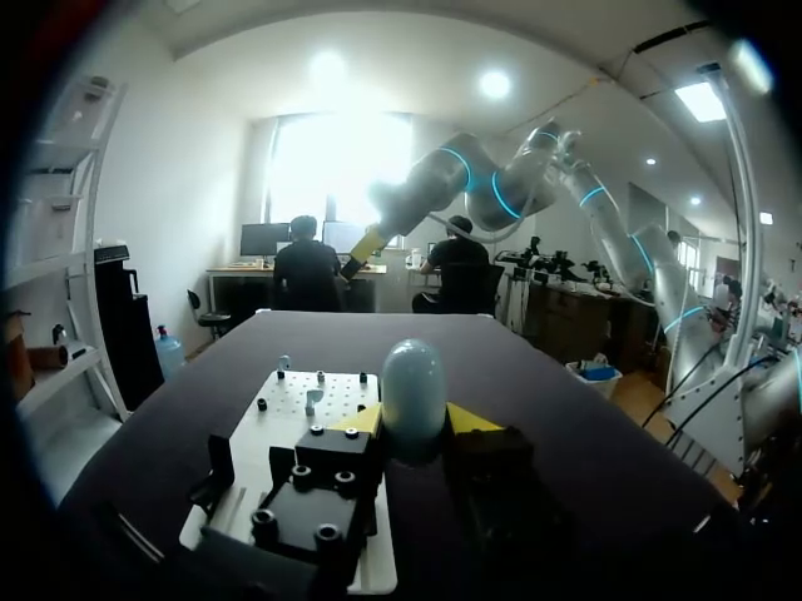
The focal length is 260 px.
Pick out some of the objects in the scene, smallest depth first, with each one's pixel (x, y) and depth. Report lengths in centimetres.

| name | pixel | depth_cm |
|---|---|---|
| white perforated plate | [275, 416] | 24.8 |
| white trash bin | [607, 387] | 113.7 |
| black office chair | [218, 323] | 145.2 |
| wooden desk | [565, 324] | 158.4 |
| black office chair | [326, 294] | 168.9 |
| black office chair | [466, 288] | 169.9 |
| wooden desk | [371, 272] | 199.9 |
| computer monitor | [342, 237] | 215.2 |
| computer monitor | [257, 239] | 218.1 |

